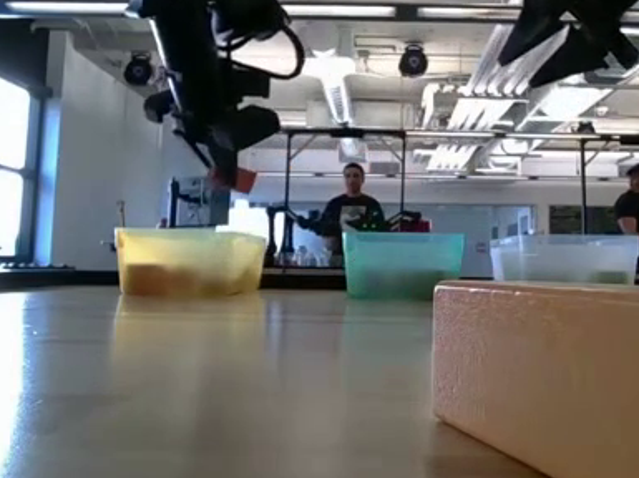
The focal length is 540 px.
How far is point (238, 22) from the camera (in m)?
0.570
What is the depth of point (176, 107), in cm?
58.9
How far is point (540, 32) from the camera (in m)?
0.501
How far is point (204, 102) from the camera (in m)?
0.575
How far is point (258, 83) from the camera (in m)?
0.621
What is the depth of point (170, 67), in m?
0.558
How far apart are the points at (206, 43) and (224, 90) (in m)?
0.054
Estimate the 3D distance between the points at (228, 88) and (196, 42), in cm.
6.4
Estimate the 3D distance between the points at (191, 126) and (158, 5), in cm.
14.0
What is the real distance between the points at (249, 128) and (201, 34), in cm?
10.8
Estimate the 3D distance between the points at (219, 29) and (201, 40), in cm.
3.9
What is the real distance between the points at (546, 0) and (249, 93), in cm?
33.2
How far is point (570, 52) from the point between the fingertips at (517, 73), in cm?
5.9
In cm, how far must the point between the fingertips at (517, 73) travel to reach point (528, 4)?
7.6
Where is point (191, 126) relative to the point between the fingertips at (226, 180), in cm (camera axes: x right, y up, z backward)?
-2.8, 5.8, 4.0
